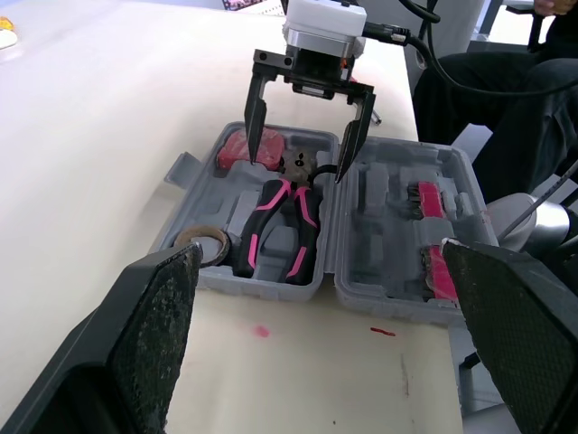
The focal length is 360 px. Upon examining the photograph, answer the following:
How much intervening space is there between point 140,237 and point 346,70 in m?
0.207

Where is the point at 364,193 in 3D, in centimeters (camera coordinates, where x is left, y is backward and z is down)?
(-6.2, -31.0, -1.9)

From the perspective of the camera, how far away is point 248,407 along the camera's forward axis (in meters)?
0.199

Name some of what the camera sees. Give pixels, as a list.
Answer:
- red tape measure (245, 146)

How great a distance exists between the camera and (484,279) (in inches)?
3.24

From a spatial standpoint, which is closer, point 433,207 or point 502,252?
point 502,252

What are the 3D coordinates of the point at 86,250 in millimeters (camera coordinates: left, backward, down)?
(162, -278, 27)

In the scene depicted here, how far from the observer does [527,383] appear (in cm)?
6.8

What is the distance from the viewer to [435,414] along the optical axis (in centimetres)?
19.9

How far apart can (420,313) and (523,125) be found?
2.404 ft

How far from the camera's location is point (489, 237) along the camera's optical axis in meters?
0.269

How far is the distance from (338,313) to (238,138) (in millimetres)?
198

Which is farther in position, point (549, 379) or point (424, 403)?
point (424, 403)

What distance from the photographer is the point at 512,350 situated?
0.072 meters

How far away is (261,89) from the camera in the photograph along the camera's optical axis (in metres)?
0.279

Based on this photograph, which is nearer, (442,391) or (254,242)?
(442,391)

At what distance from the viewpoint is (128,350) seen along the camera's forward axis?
0.194 feet

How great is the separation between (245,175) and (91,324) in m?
0.270
